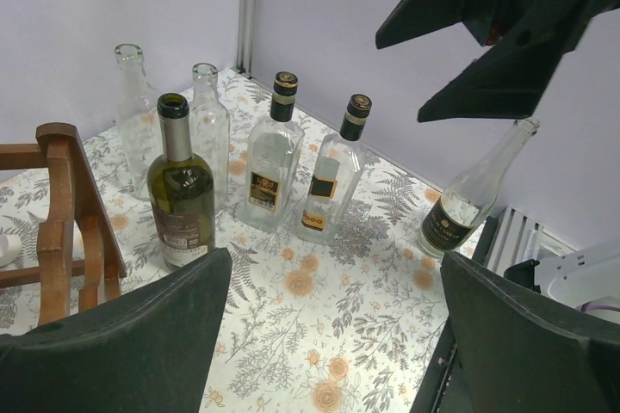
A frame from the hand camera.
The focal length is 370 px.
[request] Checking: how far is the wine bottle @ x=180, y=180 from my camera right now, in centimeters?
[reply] 41.0 centimeters, roughly.
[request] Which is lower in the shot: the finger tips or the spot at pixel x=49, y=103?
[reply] In the shot, the finger tips appear lower than the spot at pixel x=49, y=103.
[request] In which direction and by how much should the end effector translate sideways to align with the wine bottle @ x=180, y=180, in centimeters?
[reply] Estimate: 17.8 centimeters left.
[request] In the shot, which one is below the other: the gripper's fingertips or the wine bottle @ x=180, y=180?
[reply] The gripper's fingertips appear below the wine bottle @ x=180, y=180 in the shot.
